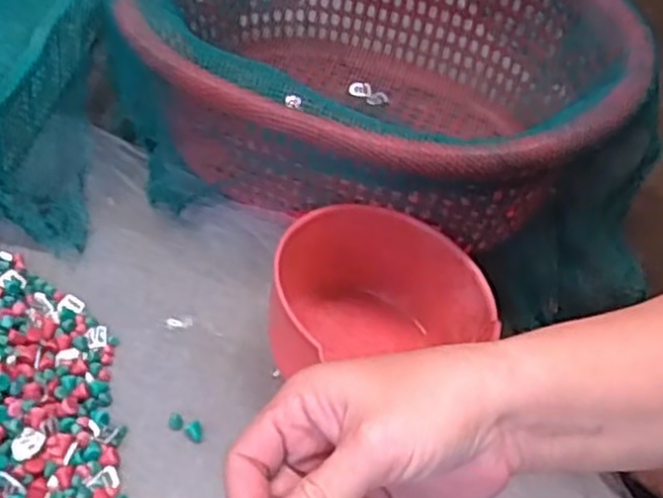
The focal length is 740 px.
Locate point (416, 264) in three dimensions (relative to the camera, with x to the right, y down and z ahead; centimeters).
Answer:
(7.7, 1.3, 68.1)

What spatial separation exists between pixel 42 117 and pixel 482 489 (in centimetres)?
59.1

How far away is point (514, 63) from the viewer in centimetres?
89.1

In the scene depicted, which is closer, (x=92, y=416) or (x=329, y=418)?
(x=329, y=418)

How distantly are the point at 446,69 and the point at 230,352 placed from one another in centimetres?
48.9

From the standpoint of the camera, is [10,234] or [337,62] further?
[337,62]

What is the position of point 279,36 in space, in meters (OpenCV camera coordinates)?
(-0.070, -0.284, 0.976)

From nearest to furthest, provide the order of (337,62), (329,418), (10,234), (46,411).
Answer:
(329,418) → (46,411) → (10,234) → (337,62)

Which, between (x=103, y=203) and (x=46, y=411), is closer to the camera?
(x=46, y=411)

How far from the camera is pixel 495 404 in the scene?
27.4 centimetres

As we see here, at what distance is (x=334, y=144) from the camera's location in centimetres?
61.5

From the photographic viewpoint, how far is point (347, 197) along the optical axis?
2.246ft

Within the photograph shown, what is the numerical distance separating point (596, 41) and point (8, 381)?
2.116ft

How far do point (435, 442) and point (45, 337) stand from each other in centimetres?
49.1

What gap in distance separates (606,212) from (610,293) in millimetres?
74

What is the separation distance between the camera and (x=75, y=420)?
613 millimetres

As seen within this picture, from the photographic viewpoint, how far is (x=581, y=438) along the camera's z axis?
29.3cm

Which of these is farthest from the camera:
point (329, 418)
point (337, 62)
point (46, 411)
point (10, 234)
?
point (337, 62)

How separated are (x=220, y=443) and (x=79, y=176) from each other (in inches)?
12.26

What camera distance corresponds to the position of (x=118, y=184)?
0.789 metres

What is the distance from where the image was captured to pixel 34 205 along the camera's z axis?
2.359 ft

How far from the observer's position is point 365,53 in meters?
0.977

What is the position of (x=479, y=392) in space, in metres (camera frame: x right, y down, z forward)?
(0.053, 0.051, 0.271)
